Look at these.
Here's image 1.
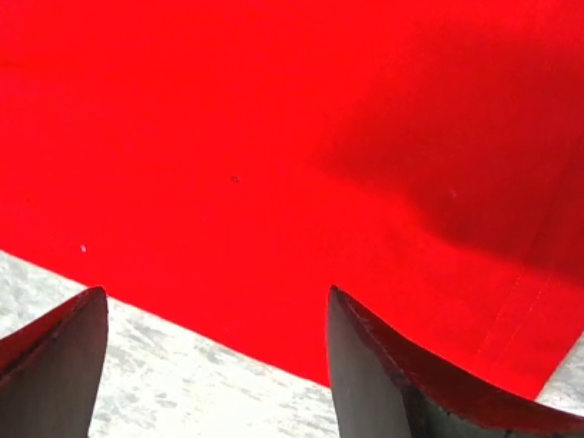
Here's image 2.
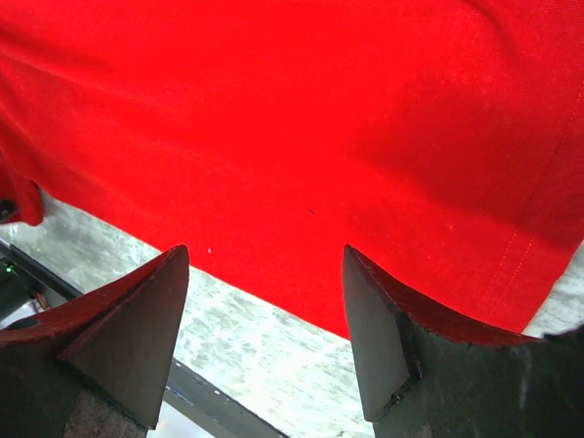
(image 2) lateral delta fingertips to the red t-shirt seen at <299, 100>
Looks like 0.6 inches right.
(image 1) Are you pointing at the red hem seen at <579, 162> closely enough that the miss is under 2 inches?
Nope
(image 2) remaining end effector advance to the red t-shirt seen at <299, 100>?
Looks like 2.8 inches.
